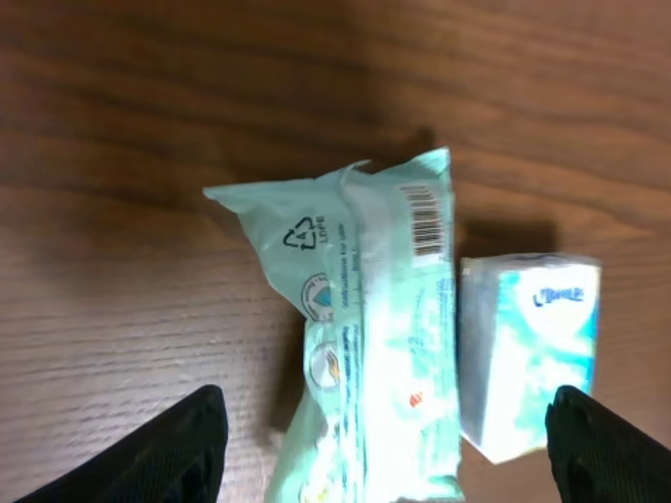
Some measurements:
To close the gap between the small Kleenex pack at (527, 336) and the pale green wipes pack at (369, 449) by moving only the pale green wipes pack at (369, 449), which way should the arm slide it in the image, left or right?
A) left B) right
B
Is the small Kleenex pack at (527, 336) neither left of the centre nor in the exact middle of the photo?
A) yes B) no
A
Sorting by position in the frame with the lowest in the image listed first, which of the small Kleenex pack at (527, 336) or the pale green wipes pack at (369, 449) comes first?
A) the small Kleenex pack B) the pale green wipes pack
B
